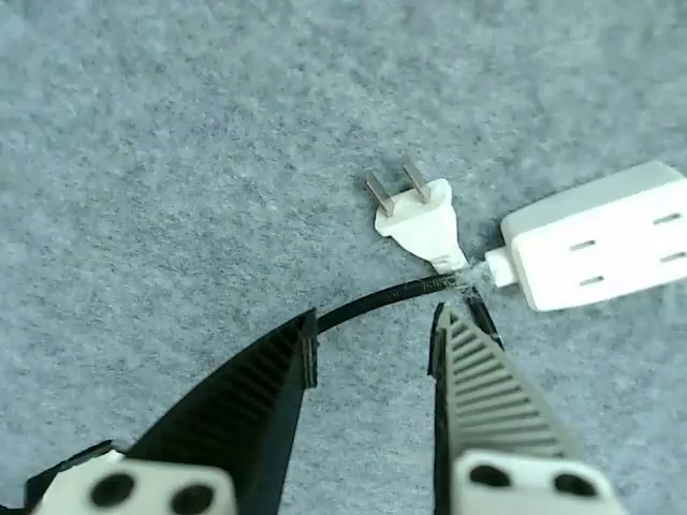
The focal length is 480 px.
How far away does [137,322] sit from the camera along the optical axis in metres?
0.195

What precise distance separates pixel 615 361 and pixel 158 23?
19.0 cm

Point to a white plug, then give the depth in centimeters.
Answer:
[418, 215], 15.0 centimeters

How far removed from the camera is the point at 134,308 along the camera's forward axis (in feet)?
0.626

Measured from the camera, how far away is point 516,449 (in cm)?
8.1

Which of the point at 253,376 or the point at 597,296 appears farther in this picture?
the point at 597,296

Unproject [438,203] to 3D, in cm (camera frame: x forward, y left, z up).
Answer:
(14.8, -2.9, 1.7)

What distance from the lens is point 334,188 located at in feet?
0.510

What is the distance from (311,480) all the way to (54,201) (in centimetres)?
17.2

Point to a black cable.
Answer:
(370, 304)

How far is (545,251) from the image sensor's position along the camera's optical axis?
142 millimetres

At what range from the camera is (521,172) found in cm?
14.7

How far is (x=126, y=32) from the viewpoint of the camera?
5.39 inches

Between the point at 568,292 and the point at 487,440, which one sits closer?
the point at 487,440

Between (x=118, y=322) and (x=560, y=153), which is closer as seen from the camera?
(x=560, y=153)

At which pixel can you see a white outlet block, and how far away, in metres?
[601,241], 0.138 metres

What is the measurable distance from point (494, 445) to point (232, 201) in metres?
0.113

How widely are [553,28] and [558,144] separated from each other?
3.2cm

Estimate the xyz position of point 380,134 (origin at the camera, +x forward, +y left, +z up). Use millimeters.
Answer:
(145, -11, 37)

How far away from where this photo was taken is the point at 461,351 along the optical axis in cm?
10.9
